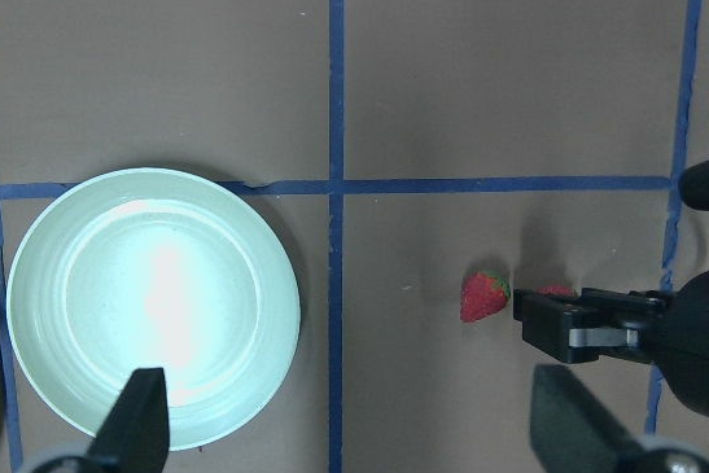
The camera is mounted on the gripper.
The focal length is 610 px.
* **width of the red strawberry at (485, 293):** 3.2 centimeters
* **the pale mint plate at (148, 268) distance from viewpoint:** 42.5 centimeters
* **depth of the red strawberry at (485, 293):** 42.1 centimeters
